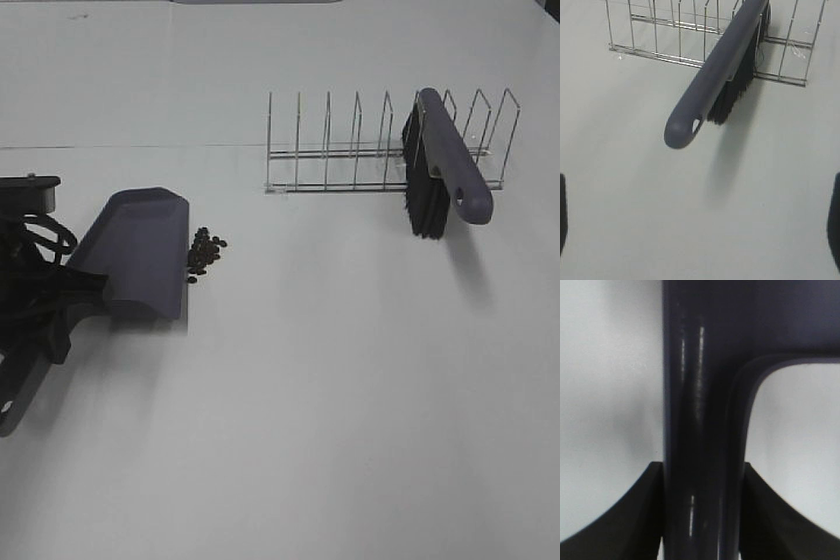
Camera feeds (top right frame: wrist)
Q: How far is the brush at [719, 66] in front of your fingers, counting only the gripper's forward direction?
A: It's 32.9 cm.
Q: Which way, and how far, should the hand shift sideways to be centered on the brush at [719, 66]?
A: Around 3.0 cm to the right.
